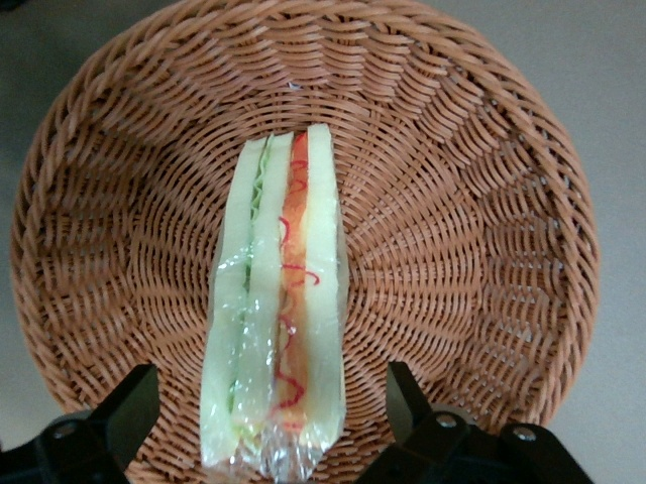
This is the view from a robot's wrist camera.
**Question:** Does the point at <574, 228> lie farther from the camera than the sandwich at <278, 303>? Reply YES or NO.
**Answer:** YES

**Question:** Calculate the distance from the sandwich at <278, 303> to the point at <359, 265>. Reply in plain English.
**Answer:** About 0.090 meters, straight-line.

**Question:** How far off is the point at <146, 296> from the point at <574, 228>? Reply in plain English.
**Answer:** Somewhere around 0.240 meters.

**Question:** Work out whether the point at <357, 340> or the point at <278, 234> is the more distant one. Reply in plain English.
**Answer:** It would be the point at <357, 340>.

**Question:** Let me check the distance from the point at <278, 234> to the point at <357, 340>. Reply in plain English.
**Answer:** Straight line: 0.108 meters.

